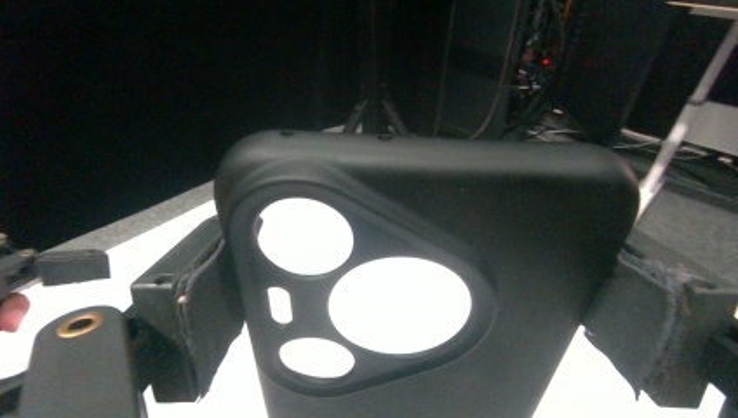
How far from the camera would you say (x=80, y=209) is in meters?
0.985

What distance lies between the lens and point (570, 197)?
0.221ft

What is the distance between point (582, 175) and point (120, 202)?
1232mm

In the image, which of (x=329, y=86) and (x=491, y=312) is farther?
(x=329, y=86)

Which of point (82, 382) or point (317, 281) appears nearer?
point (82, 382)

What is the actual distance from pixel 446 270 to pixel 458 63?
144.7 cm

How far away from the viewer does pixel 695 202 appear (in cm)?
148.8

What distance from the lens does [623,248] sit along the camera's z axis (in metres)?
0.075

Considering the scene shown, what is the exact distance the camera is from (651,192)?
1.479 meters

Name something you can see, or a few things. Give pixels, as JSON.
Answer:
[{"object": "case", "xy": [427, 288]}]

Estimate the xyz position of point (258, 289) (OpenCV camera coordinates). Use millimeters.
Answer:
(-23, 17, 80)

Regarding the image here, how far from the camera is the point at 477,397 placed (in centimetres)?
9.3

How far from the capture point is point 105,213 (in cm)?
103.5

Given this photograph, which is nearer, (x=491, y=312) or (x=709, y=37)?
(x=491, y=312)

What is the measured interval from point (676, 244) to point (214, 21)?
65.04 inches

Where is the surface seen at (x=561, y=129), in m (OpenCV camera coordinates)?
(0.981, -0.400, 1.915)

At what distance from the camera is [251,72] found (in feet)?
3.871

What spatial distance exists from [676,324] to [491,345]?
0.111 feet
